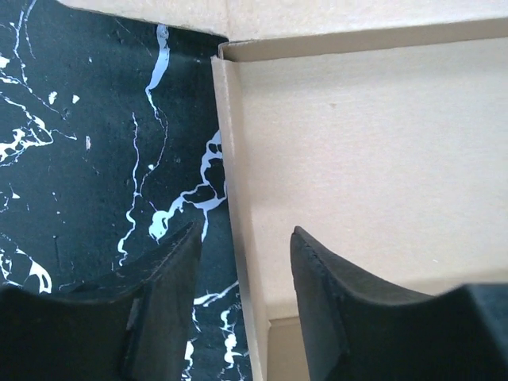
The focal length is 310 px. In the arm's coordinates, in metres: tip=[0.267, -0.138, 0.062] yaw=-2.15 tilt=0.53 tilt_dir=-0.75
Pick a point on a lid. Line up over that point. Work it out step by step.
Lid: at (240, 20)
Going straight down, the gripper lands at: (244, 232)
Gap right in the picture ~ -0.002 m
Gap up in the picture ~ 0.088 m
Picture right, in the arm's axes = (cos(yaw), sin(yaw)) = (cos(-2.15), sin(-2.15)) = (-0.547, -0.837)
Picture up, in the arm's axes = (-sin(yaw), cos(yaw)) = (0.837, -0.547)
Move = gap right * picture right + gap up * picture up = -0.002 * (-0.547, -0.837) + 0.088 * (0.837, -0.547) = (0.075, -0.046) m
Goal = tip + move = (0.267, -0.138) + (0.075, -0.046) = (0.342, -0.184) m
Length of the move = sqrt(0.075**2 + (-0.046)**2) = 0.088 m
Already lined up (within 0.02 m)? 0.088 >= 0.02, so no
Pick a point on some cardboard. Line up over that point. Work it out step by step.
Cardboard: at (362, 110)
Going straight down, the gripper lands at: (244, 232)
Gap right in the picture ~ 0.072 m
Gap up in the picture ~ 0.052 m
Picture right, in the arm's axes = (cos(yaw), sin(yaw)) = (cos(-2.15), sin(-2.15)) = (-0.547, -0.837)
Picture up, in the arm's axes = (-sin(yaw), cos(yaw)) = (0.837, -0.547)
Move = gap right * picture right + gap up * picture up = 0.072 * (-0.547, -0.837) + 0.052 * (0.837, -0.547) = (0.004, -0.089) m
Goal = tip + move = (0.267, -0.138) + (0.004, -0.089) = (0.271, -0.227) m
Length of the move = sqrt(0.004**2 + (-0.089)**2) = 0.089 m
Already lined up (within 0.02 m)? 0.089 >= 0.02, so no
